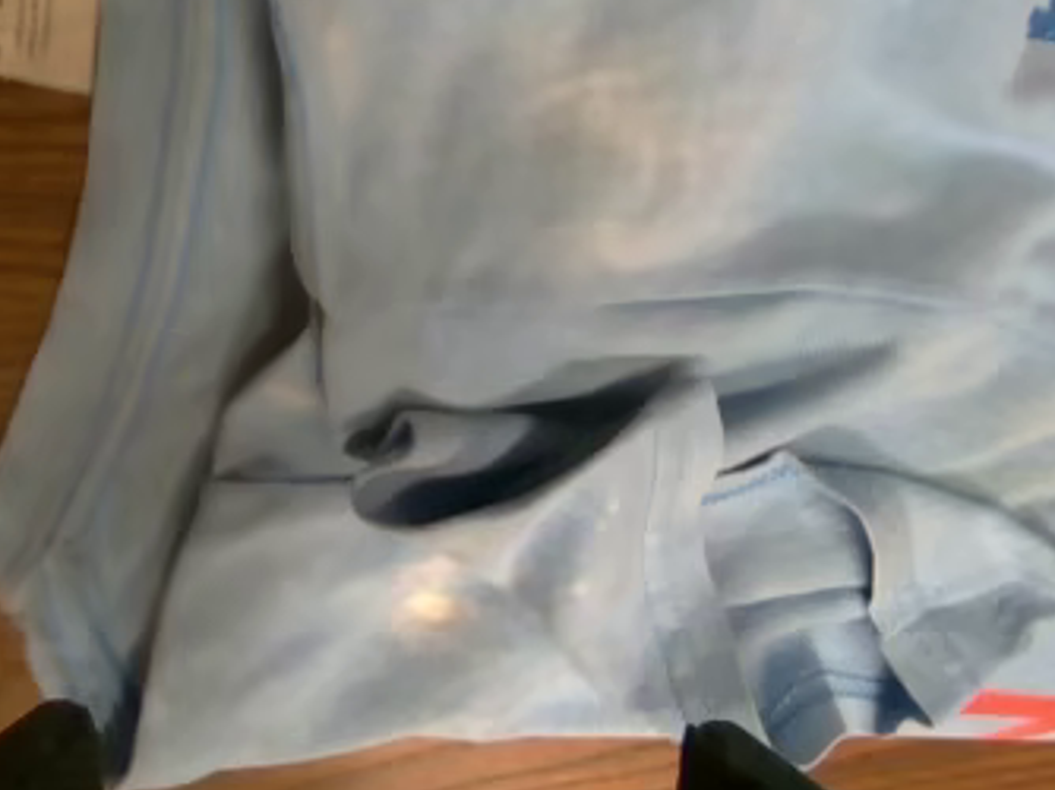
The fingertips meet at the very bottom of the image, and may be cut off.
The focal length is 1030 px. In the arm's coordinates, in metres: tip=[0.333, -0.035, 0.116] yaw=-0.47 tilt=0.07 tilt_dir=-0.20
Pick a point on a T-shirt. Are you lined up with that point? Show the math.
T-shirt: at (724, 333)
Going straight down, the gripper lands at: (352, 318)
Offset right in the picture ≈ 0.077 m
Offset up in the picture ≈ -0.006 m
Picture right, in the arm's axes = (cos(yaw), sin(yaw)) = (cos(-0.47), sin(-0.47)) = (0.892, -0.453)
Picture up, in the arm's axes = (-sin(yaw), cos(yaw)) = (0.453, 0.892)
Move = offset right × picture right + offset up × picture up = 0.077 × (0.892, -0.453) + (-0.006) × (0.453, 0.892) = (0.066, -0.040) m
New position = tip + move = (0.333, -0.035) + (0.066, -0.040) = (0.399, -0.075) m
Length of the move = √(0.066² + (-0.040)²) = 0.077 m
Lined up (within 0.02 m)? 0.077 ≥ 0.02, so no
